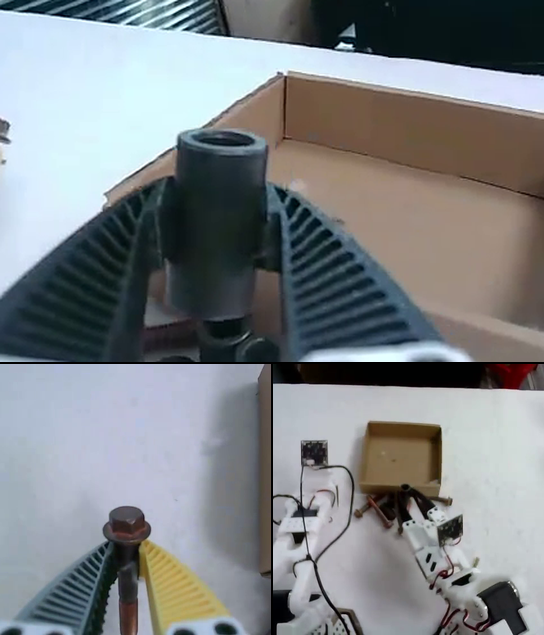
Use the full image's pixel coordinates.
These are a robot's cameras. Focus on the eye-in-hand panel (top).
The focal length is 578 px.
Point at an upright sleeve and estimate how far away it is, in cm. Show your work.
Position in the image: (217, 233)
Endpoints: (175, 221), (264, 229)
Apparent size = √((264 - 175)² + (229 - 221)²) = 89 px
Actual size ≈ 1.9 cm
Depth = focal length · actual size / apparent size = 578 · 1.9 / 89 = 12.3 cm
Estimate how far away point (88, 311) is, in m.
0.088
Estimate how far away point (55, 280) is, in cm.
9.4
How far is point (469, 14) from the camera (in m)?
0.626
